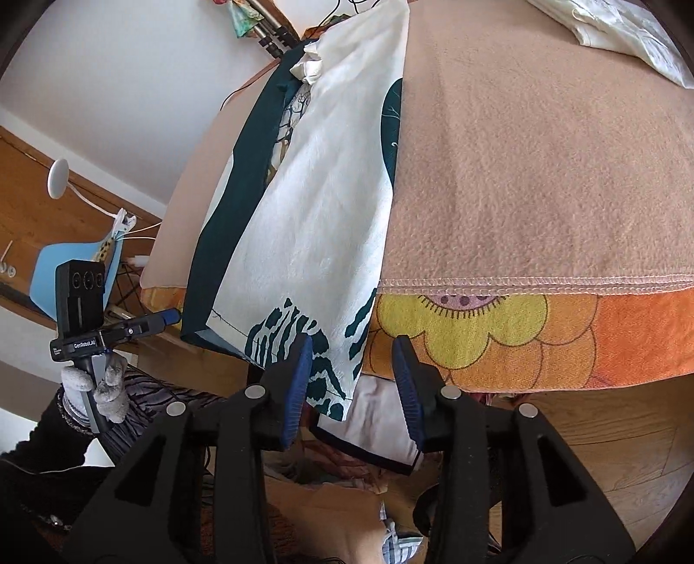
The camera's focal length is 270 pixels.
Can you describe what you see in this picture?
My two dark gripper fingers are in front of a beige-covered surface with a white and dark green piece of fabric hanging over its flowered orange edge, while a gloved hand holds another gripper device on the left.
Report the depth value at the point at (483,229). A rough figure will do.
around 13 cm
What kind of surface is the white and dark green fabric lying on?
It is lying on a flat surface covered with a beige cloth, above a wooden floor.
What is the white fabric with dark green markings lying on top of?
A beige cloth.
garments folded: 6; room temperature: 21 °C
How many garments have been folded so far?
6 garments
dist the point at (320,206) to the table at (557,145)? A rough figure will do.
around 17 cm
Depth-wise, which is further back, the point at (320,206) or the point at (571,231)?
the point at (320,206)
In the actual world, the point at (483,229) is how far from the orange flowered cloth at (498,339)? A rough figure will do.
around 6 cm
